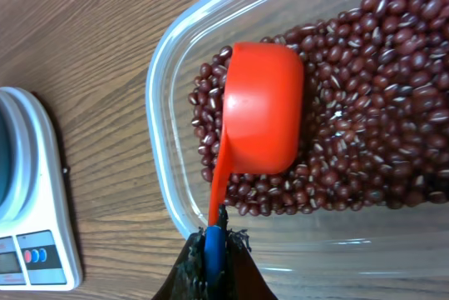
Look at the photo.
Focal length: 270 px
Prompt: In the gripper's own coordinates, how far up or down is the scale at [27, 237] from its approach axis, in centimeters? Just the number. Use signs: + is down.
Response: 12.7

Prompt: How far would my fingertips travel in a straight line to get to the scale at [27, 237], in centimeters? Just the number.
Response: 27.8

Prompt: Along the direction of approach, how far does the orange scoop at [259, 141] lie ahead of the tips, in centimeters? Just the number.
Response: 3.2

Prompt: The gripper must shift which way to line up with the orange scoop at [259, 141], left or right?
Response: right

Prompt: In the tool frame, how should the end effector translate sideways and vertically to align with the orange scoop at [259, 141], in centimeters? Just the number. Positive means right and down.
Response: [1.5, -2.7]

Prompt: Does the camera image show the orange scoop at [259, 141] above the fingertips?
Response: yes

